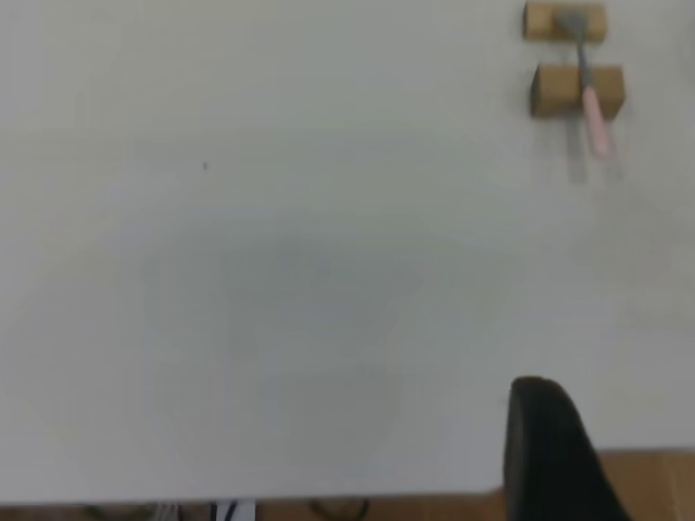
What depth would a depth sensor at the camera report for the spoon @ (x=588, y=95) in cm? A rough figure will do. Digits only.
53
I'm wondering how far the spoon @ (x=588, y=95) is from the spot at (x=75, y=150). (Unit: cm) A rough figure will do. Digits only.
37
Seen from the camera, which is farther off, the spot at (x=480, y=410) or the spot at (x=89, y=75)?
spot at (x=89, y=75)
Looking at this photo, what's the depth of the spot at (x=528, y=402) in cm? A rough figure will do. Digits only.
11
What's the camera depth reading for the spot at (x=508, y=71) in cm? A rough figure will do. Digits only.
58
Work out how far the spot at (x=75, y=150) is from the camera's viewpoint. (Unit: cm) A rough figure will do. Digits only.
56
